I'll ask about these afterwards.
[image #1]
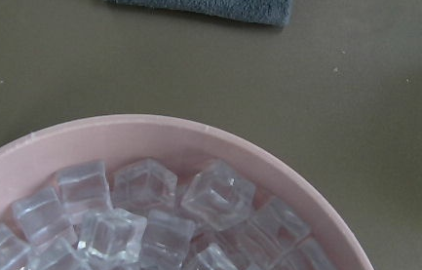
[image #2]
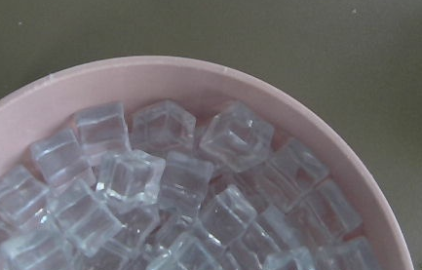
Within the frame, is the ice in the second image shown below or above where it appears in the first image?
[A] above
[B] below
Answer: A
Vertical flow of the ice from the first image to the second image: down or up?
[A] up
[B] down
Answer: A
